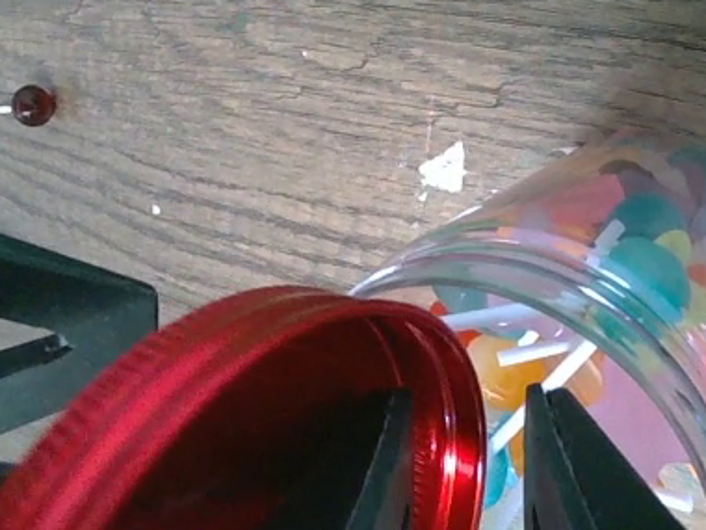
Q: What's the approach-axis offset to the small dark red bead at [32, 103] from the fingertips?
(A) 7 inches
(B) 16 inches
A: A
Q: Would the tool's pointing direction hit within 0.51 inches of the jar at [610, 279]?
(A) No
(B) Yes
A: A
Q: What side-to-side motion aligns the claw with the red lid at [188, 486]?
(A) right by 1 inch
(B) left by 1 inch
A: B
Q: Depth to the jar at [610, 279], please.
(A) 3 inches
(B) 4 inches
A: B
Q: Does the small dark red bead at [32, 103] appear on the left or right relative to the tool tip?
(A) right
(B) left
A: B
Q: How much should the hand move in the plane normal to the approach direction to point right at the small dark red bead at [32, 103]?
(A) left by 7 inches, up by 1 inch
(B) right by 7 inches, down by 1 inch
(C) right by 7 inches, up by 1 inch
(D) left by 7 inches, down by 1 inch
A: D
